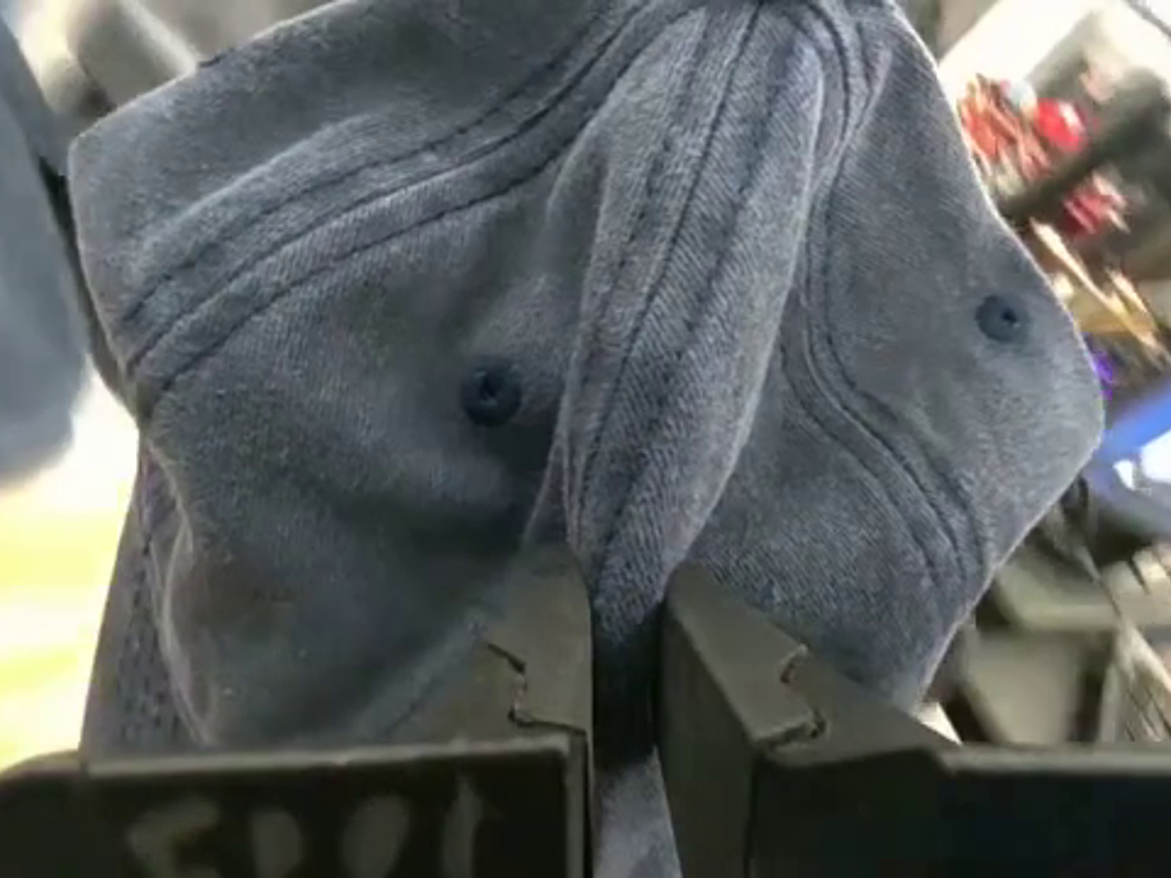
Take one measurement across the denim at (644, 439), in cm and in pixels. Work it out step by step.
Actual size ≈ 14.5 cm
Edges: (142, 439), (1094, 439)
Apparent size = 1094 − 142 = 952 px
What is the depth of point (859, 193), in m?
0.13
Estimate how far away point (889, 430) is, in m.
0.12
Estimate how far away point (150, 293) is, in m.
0.11
